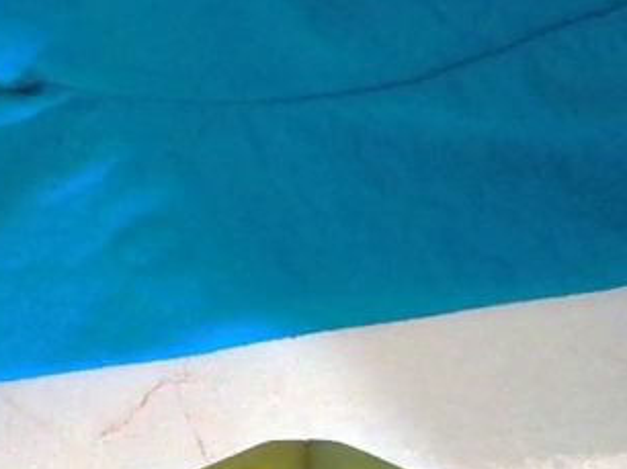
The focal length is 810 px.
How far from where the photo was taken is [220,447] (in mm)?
206

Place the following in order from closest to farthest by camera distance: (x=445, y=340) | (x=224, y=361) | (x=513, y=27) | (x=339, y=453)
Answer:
(x=339, y=453), (x=513, y=27), (x=445, y=340), (x=224, y=361)

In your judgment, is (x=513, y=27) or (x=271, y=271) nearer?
(x=513, y=27)

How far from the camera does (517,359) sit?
0.522 feet

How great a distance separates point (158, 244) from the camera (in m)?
0.192

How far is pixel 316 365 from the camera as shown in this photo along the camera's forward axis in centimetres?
18.4

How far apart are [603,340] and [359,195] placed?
0.053 meters

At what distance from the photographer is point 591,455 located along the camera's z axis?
15.7 centimetres

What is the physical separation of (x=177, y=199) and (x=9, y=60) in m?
0.058

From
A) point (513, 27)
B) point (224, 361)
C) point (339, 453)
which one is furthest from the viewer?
point (224, 361)

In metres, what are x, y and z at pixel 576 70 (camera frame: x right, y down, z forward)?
(0.044, -0.028, 0.136)

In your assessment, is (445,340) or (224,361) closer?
(445,340)

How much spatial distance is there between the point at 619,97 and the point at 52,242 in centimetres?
14.3

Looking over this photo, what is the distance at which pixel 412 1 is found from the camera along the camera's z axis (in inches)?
5.74

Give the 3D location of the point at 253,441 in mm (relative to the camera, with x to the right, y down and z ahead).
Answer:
(-15, 51, 200)

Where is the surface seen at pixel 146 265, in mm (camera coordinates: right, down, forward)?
(-41, 7, 195)

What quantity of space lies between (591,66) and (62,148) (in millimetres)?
126

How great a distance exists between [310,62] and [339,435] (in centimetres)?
8.5

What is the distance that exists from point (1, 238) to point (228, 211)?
7.8cm

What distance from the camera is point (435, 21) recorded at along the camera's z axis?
145mm

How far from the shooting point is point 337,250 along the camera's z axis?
0.554 ft

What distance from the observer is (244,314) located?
0.185 metres

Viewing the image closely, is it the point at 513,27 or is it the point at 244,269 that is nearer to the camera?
the point at 513,27
